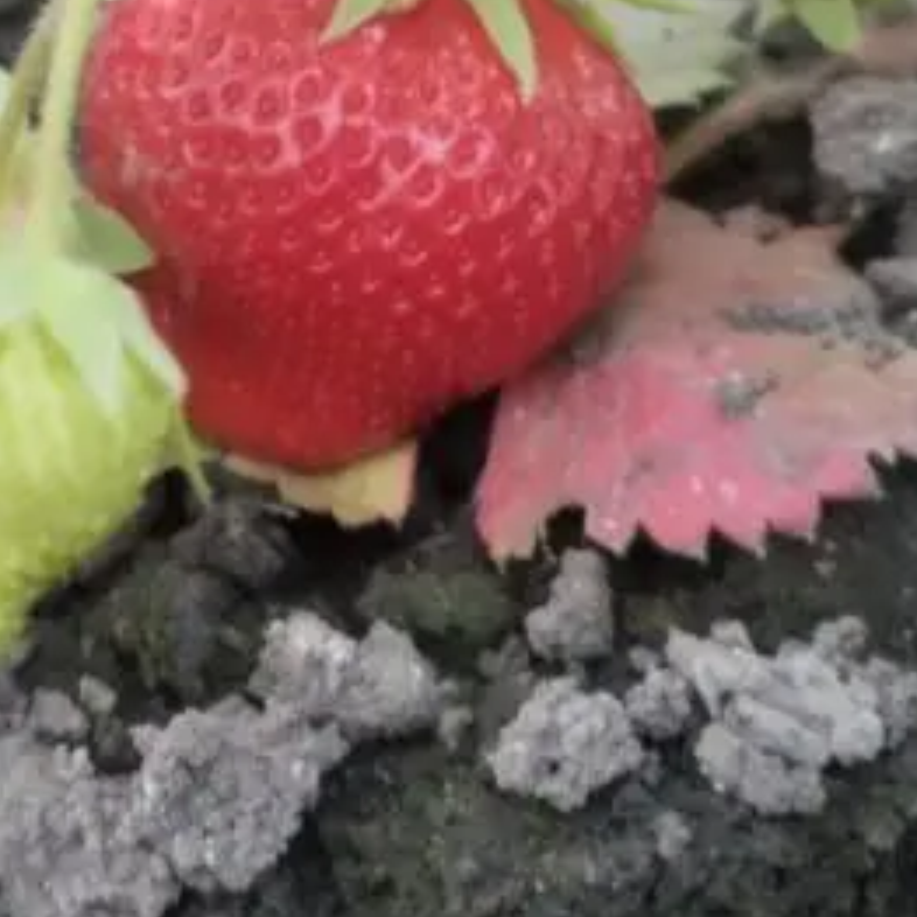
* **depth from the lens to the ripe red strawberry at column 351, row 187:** 23 centimetres.
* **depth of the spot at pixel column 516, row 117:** 23 centimetres.
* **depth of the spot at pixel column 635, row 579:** 23 centimetres.
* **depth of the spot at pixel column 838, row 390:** 23 centimetres.
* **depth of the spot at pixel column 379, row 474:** 24 centimetres.
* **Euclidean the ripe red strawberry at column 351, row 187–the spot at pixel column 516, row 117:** 1 centimetre.
